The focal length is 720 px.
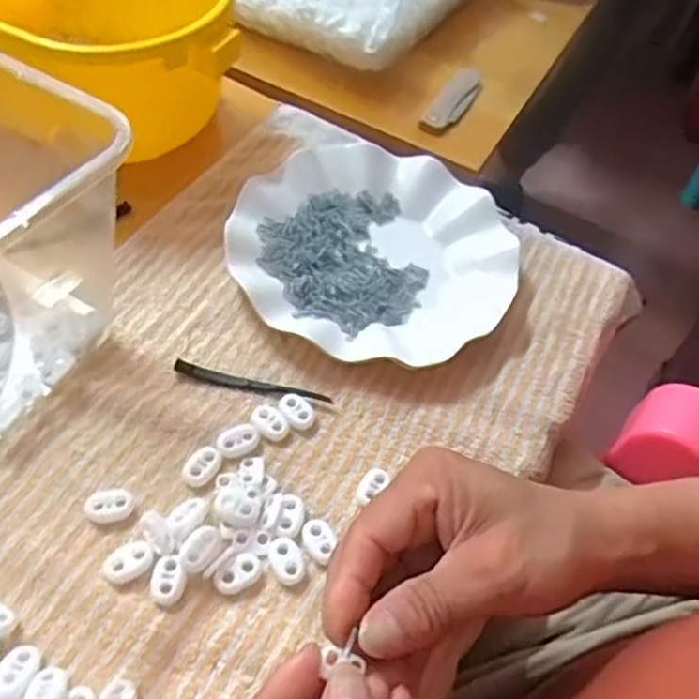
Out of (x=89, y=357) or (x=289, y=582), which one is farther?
(x=89, y=357)

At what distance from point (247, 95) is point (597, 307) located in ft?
1.07

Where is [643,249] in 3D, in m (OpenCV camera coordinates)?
(0.553, -0.190, 1.343)

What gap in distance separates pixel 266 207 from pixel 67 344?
0.16m

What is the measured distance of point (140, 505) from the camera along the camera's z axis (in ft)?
1.20

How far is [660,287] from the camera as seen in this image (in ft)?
4.47

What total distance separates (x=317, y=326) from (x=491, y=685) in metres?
0.22

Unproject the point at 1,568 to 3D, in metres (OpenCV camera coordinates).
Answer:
(-0.159, 0.099, 0.336)

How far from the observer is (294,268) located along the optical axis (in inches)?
17.64

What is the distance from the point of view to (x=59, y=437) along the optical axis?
37.8 centimetres

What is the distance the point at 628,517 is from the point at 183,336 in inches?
10.16

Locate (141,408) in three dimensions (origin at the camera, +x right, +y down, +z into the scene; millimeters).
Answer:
(-112, 31, 391)

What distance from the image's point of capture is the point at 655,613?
34.9 centimetres

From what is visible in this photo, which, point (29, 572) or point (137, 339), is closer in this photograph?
point (29, 572)

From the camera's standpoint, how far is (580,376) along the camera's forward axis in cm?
44.6

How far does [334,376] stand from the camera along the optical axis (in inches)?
16.33

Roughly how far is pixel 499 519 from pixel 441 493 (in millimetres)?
26

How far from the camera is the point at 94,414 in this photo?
0.39 m

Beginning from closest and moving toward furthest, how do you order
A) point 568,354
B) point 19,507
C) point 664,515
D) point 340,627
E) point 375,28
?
point 340,627, point 664,515, point 19,507, point 568,354, point 375,28

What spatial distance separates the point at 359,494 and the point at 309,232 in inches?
7.22

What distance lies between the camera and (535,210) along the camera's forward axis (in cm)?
138.4

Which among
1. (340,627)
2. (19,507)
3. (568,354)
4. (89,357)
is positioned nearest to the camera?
(340,627)

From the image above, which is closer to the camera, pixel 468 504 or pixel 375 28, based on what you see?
pixel 468 504
